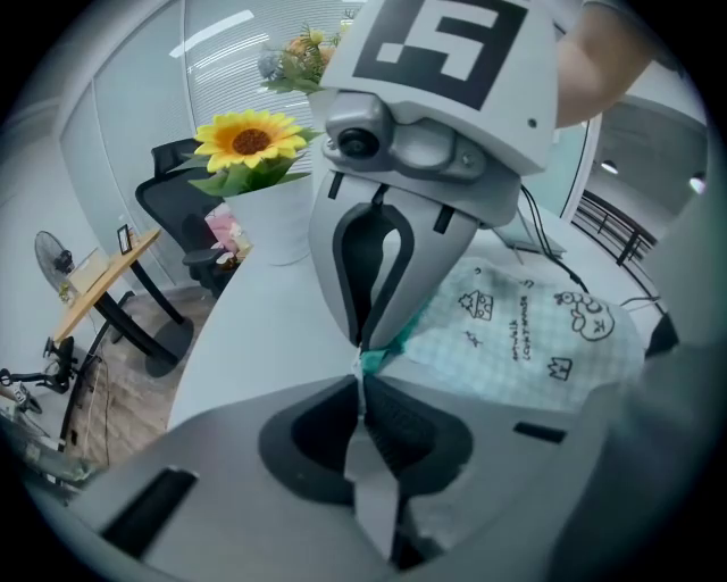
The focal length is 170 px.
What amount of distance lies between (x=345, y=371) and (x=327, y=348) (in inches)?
0.93

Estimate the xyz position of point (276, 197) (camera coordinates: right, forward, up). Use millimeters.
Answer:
(-83, 143, 91)

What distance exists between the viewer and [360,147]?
7.6 centimetres

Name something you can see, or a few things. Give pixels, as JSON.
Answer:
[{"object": "pouch", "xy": [534, 331]}]

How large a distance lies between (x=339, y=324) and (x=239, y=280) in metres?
0.160

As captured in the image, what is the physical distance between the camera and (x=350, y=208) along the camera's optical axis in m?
0.108

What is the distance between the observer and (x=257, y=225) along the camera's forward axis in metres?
0.159

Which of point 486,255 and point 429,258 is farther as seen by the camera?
point 486,255

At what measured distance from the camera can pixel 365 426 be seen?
8.2 cm

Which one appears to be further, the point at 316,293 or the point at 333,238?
the point at 316,293

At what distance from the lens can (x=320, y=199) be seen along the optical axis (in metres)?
0.113

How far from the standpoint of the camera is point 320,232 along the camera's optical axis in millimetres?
117

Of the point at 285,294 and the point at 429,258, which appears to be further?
the point at 285,294

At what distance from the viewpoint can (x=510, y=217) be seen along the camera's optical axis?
75 millimetres

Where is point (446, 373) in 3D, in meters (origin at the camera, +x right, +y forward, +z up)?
(0.056, 0.101, -0.055)

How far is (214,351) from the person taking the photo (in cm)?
12.1

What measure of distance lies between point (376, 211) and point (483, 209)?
6.6 centimetres

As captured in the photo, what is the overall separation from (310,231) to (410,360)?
11.9cm
